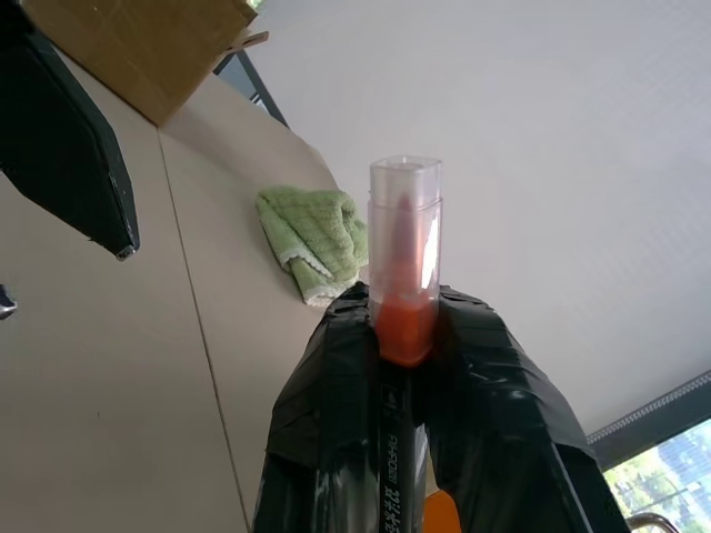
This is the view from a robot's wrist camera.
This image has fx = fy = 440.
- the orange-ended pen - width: 0.011 m
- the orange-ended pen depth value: 0.069 m
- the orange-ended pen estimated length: 0.035 m
